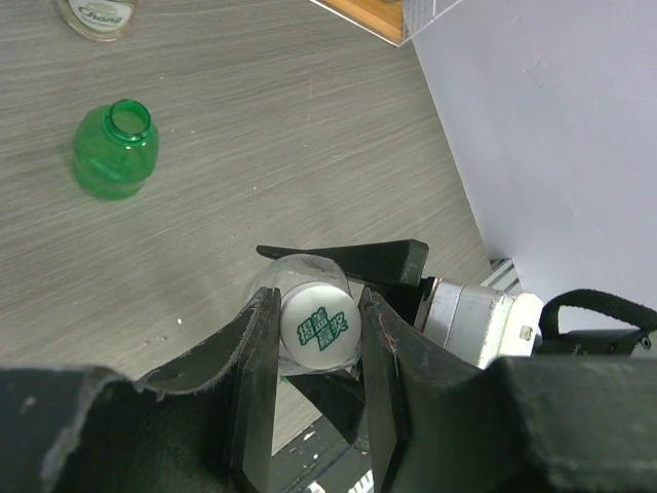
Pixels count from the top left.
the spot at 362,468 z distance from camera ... 9.1 cm
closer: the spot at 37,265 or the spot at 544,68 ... the spot at 37,265
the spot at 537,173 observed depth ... 64.7 cm
